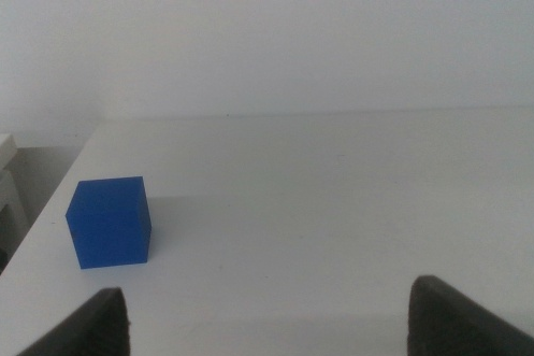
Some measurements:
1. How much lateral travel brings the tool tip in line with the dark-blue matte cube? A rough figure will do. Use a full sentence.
The TCP must translate sideways to align with the dark-blue matte cube, by 11 cm to the left.
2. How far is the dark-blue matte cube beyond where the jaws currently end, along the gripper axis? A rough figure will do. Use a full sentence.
Ignoring sideways offset, the dark-blue matte cube is ahead of the fingertips along the gripper's pointing direction by 23 cm.
